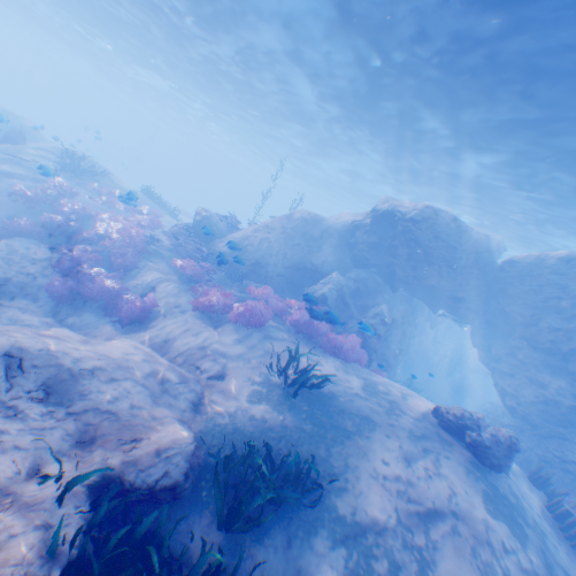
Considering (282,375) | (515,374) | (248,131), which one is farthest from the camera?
(248,131)

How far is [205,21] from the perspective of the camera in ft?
60.6

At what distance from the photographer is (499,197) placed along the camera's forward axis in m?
22.7

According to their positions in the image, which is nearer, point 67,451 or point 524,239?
point 67,451

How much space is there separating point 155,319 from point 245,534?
23.2 feet

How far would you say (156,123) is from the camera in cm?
7543

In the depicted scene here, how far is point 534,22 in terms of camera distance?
9788mm

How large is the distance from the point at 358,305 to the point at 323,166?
2487cm

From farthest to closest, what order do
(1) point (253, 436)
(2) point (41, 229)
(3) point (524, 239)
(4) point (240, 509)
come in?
(3) point (524, 239), (2) point (41, 229), (1) point (253, 436), (4) point (240, 509)

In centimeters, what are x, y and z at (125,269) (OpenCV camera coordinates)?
(-644, -77, 1403)

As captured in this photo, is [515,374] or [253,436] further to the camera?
[515,374]

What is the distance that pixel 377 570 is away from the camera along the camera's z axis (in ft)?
20.3

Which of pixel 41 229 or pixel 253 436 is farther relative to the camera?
pixel 41 229

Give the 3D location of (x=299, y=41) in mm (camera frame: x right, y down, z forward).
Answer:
(488, -11286, 16111)

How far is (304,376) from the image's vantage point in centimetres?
894

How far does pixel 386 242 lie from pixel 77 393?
13933 millimetres

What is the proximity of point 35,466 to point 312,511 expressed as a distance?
14.4ft

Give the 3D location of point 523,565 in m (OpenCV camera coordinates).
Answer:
(4.36, 5.13, 7.67)

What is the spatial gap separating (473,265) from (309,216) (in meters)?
7.32

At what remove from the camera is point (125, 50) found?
31.4 metres

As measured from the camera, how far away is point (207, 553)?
16.0 feet

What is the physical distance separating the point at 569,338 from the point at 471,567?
35.3ft

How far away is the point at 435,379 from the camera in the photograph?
2676 cm
